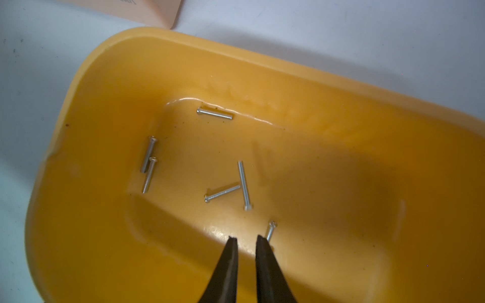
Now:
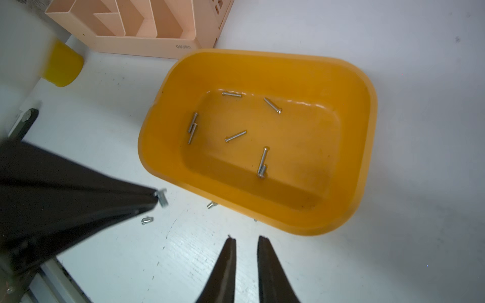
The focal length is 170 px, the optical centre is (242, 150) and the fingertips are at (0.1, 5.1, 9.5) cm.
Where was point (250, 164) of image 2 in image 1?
[247, 244]
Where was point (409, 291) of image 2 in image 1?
out of view
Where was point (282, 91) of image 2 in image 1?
[306, 122]
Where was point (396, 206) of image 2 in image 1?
out of view
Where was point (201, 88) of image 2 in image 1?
[158, 94]
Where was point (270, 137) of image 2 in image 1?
[281, 200]
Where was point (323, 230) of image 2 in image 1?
out of view
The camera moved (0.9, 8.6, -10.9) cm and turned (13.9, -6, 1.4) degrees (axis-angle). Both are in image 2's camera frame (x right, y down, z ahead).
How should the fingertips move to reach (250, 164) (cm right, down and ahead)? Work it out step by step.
In image 1: (247, 244)
Lens distortion: small
With the camera's turn undone = (247, 244) rotated by (-13.9, 6, -1.4) degrees = (271, 309)
Disparity in y = 309 - 164 = 145 px
Pixels from centre = 309 - 150 = 159 px
Depth = (focal length * move down - pixels from centre * move ahead) / disparity = (170 * 8.6 - 159 * (-10.9)) / 145 = (1462 - (-1733.1)) / 145 = 3195.1 / 145 = 22.0 cm
Right of the camera = (x - centre x) * depth / focal length = (250 - 242) * 22.0 / 170 = 1.0 cm
Down from the camera = (y - centre y) * depth / focal length = (164 - 150) * 22.0 / 170 = 1.8 cm
Offset = (right, down, depth) - fingertips = (1.0, 1.8, 22.0) - (0.1, 5.1, 9.5) = (0.9, -3.3, 12.5) cm
Between the fingers? no
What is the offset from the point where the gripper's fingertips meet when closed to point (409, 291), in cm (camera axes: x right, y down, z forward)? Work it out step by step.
In image 1: out of view, so can't triangulate
Depth: about 15.8 cm
Right of the camera: about 15.6 cm
Down from the camera: about 12.3 cm
Offset = (right, down, depth) - fingertips = (15.6, 12.3, 15.8) - (0.1, 5.1, 9.5) = (15.5, 7.2, 6.3) cm
Between the fingers? no
